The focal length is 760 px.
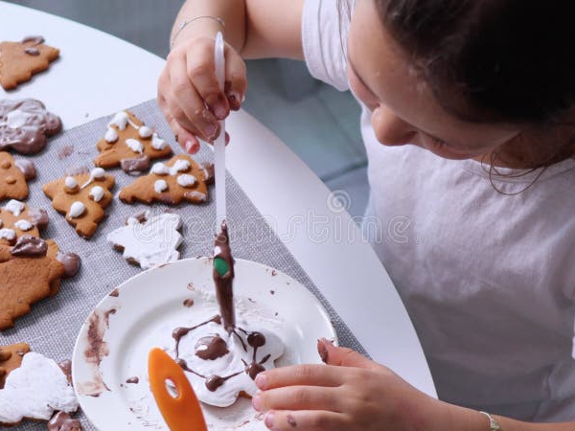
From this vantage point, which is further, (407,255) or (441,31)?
(407,255)

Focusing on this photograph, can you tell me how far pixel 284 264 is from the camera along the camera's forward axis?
36.2 inches

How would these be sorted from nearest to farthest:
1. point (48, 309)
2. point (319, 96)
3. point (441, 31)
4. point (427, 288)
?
point (441, 31) → point (48, 309) → point (427, 288) → point (319, 96)

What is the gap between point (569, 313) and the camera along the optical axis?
0.94m

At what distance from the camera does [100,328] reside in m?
0.80

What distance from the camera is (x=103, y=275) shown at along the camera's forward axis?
909mm

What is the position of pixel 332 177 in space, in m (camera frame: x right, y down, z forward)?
(0.11, -0.10, 1.94)

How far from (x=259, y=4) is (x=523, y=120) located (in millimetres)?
579

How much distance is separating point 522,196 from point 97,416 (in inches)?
20.7

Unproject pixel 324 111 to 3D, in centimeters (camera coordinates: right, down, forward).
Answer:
(10, -28, 208)

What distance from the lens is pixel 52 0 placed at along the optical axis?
6.60 ft

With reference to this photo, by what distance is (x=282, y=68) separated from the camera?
2.06 m

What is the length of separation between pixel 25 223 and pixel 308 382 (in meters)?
0.44

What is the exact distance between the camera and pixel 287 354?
82 cm

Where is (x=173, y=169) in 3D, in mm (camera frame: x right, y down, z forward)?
(-151, -62, 1009)

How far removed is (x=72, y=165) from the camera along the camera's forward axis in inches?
40.6

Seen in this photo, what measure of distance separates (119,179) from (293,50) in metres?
0.32

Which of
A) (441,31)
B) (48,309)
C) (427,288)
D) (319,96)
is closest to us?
(441,31)

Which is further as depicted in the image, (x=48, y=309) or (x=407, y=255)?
(x=407, y=255)

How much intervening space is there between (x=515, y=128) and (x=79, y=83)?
71cm

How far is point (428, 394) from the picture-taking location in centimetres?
80

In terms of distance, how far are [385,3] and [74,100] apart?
629 millimetres

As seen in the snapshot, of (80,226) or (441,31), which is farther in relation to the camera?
(80,226)
